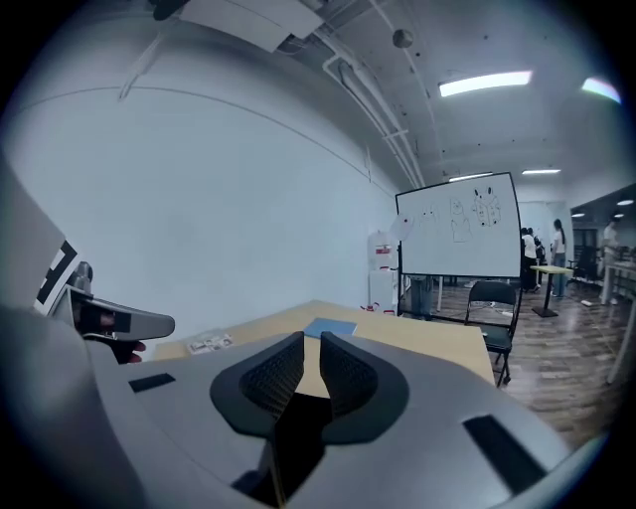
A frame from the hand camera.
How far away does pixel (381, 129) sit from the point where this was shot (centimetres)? 147.4 cm
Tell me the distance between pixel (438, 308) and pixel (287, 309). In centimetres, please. 242.6 cm
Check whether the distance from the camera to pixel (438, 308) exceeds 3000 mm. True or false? false
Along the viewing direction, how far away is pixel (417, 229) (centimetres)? 127.6 cm
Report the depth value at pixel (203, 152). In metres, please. 0.550 m
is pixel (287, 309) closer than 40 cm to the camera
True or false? false
